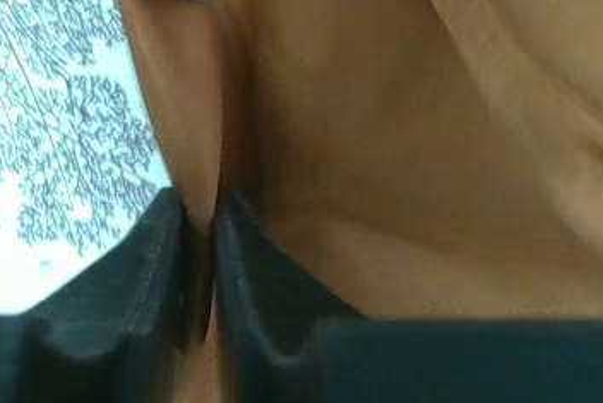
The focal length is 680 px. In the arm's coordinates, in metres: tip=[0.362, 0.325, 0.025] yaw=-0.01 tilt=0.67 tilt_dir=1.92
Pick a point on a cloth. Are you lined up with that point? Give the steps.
Cloth: at (465, 64)
Where the gripper would land, going straight down: (198, 202)
Error right in the image ≈ 0.053 m
Error up in the image ≈ 0.034 m
Image right, in the arm's axes = (cos(yaw), sin(yaw)) = (cos(-0.01), sin(-0.01)) = (1.000, -0.010)
Image up, in the arm's axes = (-sin(yaw), cos(yaw)) = (0.010, 1.000)
Move = error right * image right + error up * image up = 0.053 * (1.000, -0.010) + 0.034 * (0.010, 1.000) = (0.053, 0.033) m
Target = tip + move = (0.362, 0.325) + (0.053, 0.033) = (0.415, 0.358) m
Distance to move = sqrt(0.053^2 + 0.033^2) = 0.062 m
Lined up (within 0.02 m)? 0.062 >= 0.02, so no
